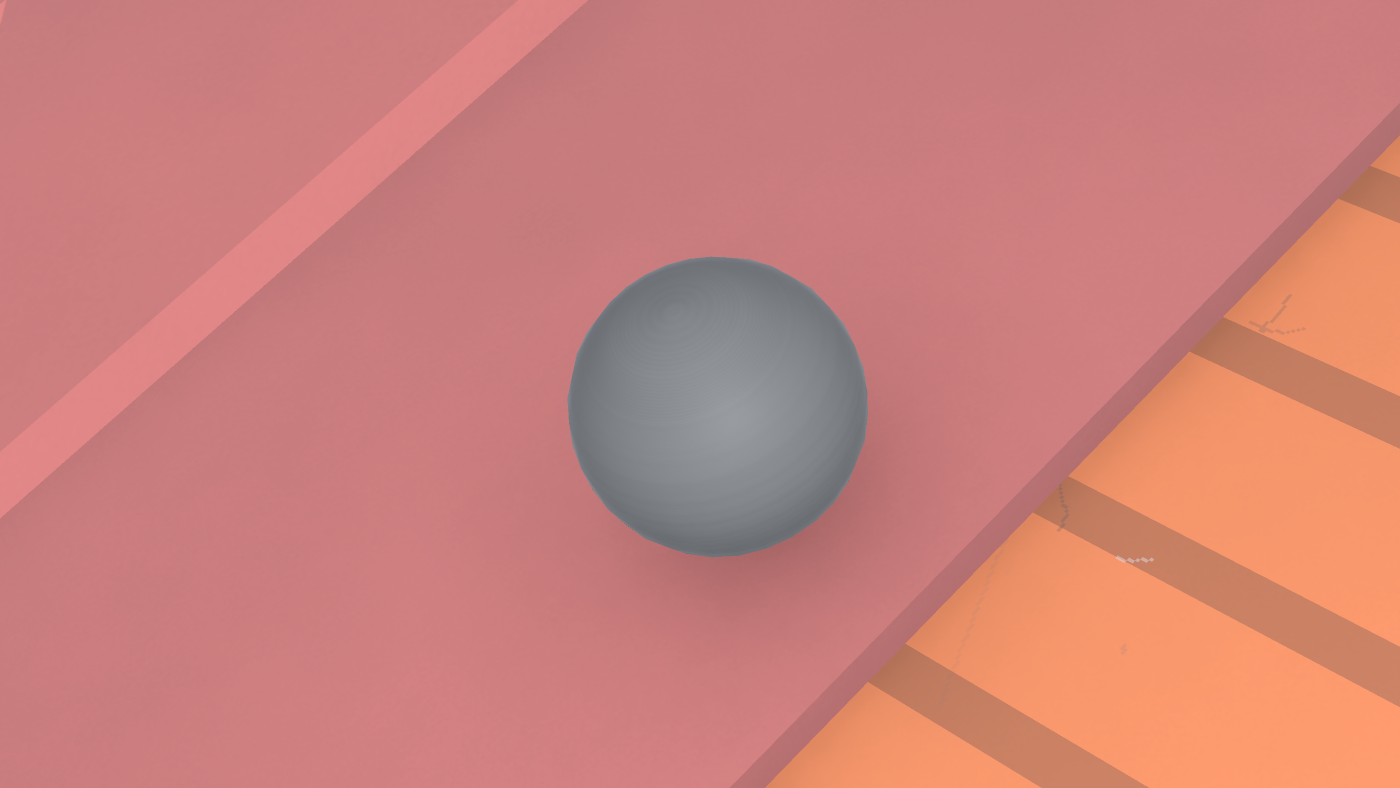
- Tell me how far into the scene the ball at (717,406) sits, measured from the camera. (in centimetres) No need to be exact. Write numbers in words.
- Thirty-six centimetres.
- How much distance separates the camera from point (561,539)? (in centimetres) No need to be exact. Write numbers in words.
- Forty-one centimetres.
- I want to know how far point (1012,571) is from the camera. (in centimetres) No need to be exact. Write numbers in words.
- Thirty-nine centimetres.
- Please tell me the depth of point (291,784) as seen from the camera. (in centimetres) No need to be exact. Write numbers in words.
- Thirty-nine centimetres.
- What's the as-the-crow-flies distance from the ball at (717,406) to point (291,784)? (in centimetres) No need to be exact. Write numbers in words.
- Nine centimetres.
